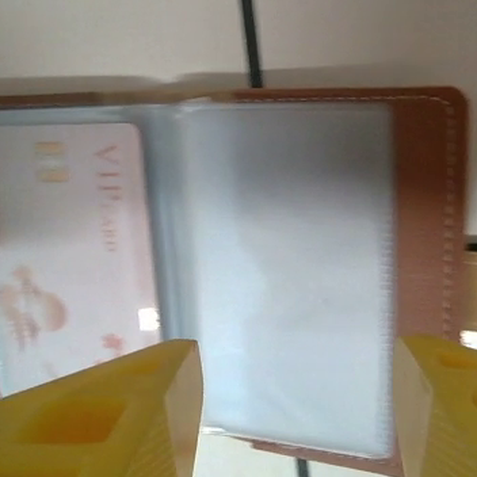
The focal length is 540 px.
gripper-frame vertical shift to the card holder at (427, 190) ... Up: 0.9 cm.
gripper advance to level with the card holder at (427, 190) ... 4.7 cm.
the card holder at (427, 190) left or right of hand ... Right.
